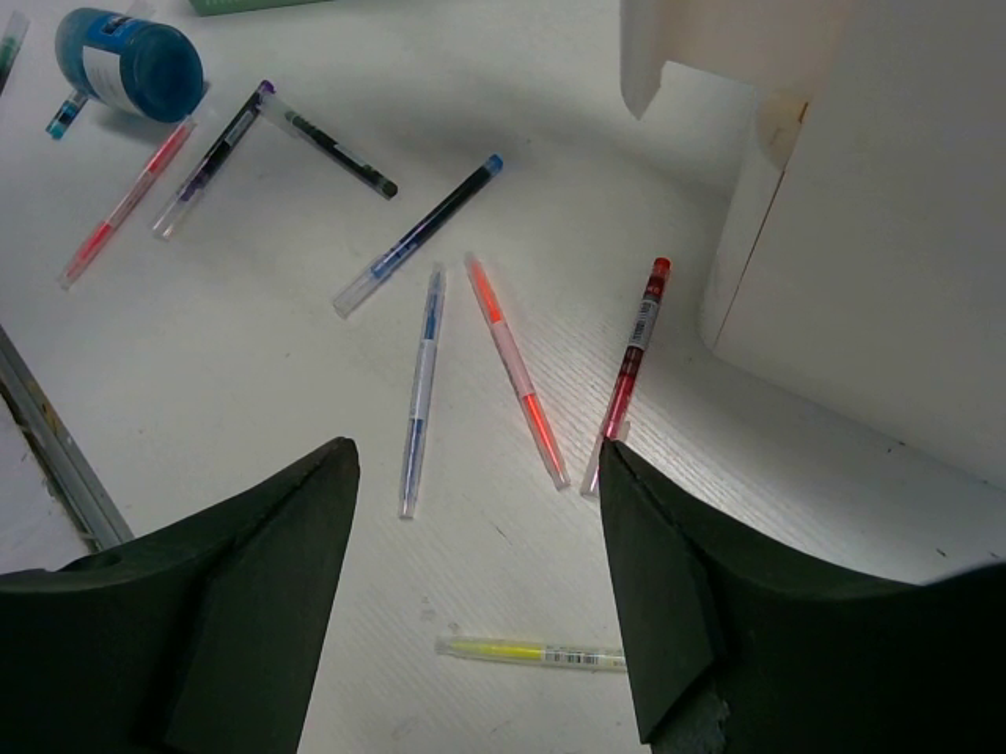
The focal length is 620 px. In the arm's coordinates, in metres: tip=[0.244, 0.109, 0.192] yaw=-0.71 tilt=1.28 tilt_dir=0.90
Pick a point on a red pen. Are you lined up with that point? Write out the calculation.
Red pen: at (662, 266)
Where the gripper would land, going straight down: (542, 550)
Gap right in the picture ≈ 0.073 m
Gap up in the picture ≈ 0.155 m
Picture right, in the arm's axes = (cos(yaw), sin(yaw)) = (cos(-0.71), sin(-0.71)) = (0.758, -0.652)
Picture up, in the arm's axes = (-sin(yaw), cos(yaw)) = (0.652, 0.758)
Move = gap right × picture right + gap up × picture up = 0.073 × (0.758, -0.652) + 0.155 × (0.652, 0.758) = (0.156, 0.070) m
Target = tip + move = (0.244, 0.109) + (0.156, 0.070) = (0.400, 0.179) m
Length of the move = √(0.156² + 0.070²) = 0.171 m
Lined up (within 0.02 m)? 0.171 ≥ 0.02, so no
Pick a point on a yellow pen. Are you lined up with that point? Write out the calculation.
Yellow pen: at (497, 651)
Where the gripper would land, going straight down: (542, 550)
Gap right in the picture ≈ -0.023 m
Gap up in the picture ≈ -0.048 m
Picture right, in the arm's axes = (cos(yaw), sin(yaw)) = (cos(-0.71), sin(-0.71)) = (0.758, -0.652)
Picture up, in the arm's axes = (-sin(yaw), cos(yaw)) = (0.652, 0.758)
Move = gap right × picture right + gap up × picture up = -0.023 × (0.758, -0.652) + (-0.048) × (0.652, 0.758) = (-0.049, -0.021) m
Target = tip + move = (0.244, 0.109) + (-0.049, -0.021) = (0.195, 0.088) m
Length of the move = √((-0.049)² + (-0.021)²) = 0.053 m
Lined up (within 0.02 m)? 0.053 ≥ 0.02, so no
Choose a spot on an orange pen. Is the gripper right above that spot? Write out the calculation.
Orange pen: at (505, 341)
Where the gripper would land, going straight down: (542, 550)
Gap right in the picture ≈ -0.019 m
Gap up in the picture ≈ 0.116 m
Picture right, in the arm's axes = (cos(yaw), sin(yaw)) = (cos(-0.71), sin(-0.71)) = (0.758, -0.652)
Picture up, in the arm's axes = (-sin(yaw), cos(yaw)) = (0.652, 0.758)
Move = gap right × picture right + gap up × picture up = -0.019 × (0.758, -0.652) + 0.116 × (0.652, 0.758) = (0.061, 0.100) m
Target = tip + move = (0.244, 0.109) + (0.061, 0.100) = (0.305, 0.209) m
Length of the move = √(0.061² + 0.100²) = 0.117 m
Lined up (within 0.02 m)? 0.117 ≥ 0.02, so no
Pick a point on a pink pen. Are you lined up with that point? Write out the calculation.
Pink pen: at (165, 153)
Where the gripper would land, going straight down: (542, 550)
Gap right in the picture ≈ -0.273 m
Gap up in the picture ≈ 0.289 m
Picture right, in the arm's axes = (cos(yaw), sin(yaw)) = (cos(-0.71), sin(-0.71)) = (0.758, -0.652)
Picture up, in the arm's axes = (-sin(yaw), cos(yaw)) = (0.652, 0.758)
Move = gap right × picture right + gap up × picture up = -0.273 × (0.758, -0.652) + 0.289 × (0.652, 0.758) = (-0.019, 0.397) m
Target = tip + move = (0.244, 0.109) + (-0.019, 0.397) = (0.225, 0.506) m
Length of the move = √((-0.019)² + 0.397²) = 0.397 m
Lined up (within 0.02 m)? 0.397 ≥ 0.02, so no
